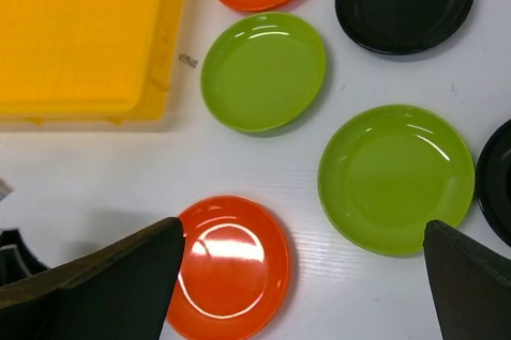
Horizontally in the photo, is the path from the orange plate at (234,278) to the green plate at (397,171) to the right or to the left? right
Relative to the photo, should the green plate at (397,171) be pushed down or up so it arrives at the orange plate at (234,278)? down
If the gripper moves 3 inches forward, will its fingertips undershoot the orange plate at (234,278)? Yep
Is it true that advancing the gripper 6 inches would make its fingertips undershoot the green plate at (397,171)? Yep
